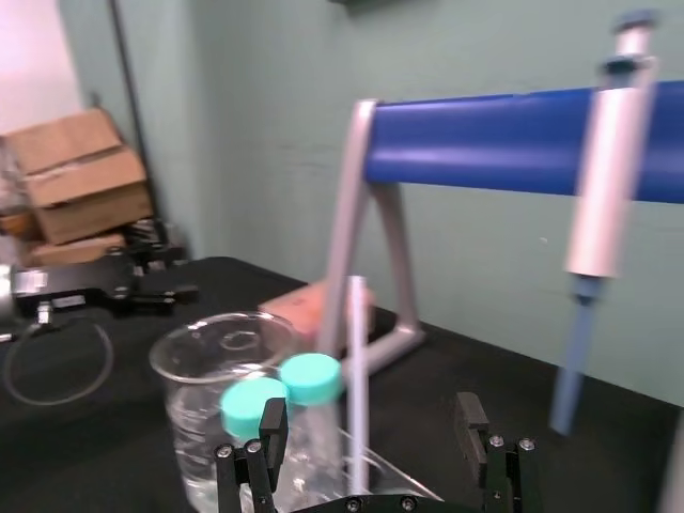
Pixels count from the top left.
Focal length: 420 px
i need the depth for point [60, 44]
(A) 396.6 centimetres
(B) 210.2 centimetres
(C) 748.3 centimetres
(B)
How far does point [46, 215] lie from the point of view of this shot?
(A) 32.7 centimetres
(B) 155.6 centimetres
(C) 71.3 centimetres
(B)
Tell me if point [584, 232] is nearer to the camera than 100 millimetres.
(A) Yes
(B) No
(B)
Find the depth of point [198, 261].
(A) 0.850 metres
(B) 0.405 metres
(A)
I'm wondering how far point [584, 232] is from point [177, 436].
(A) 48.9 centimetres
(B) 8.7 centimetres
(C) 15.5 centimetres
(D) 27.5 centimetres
(D)
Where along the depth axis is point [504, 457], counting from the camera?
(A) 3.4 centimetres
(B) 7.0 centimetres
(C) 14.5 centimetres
(C)
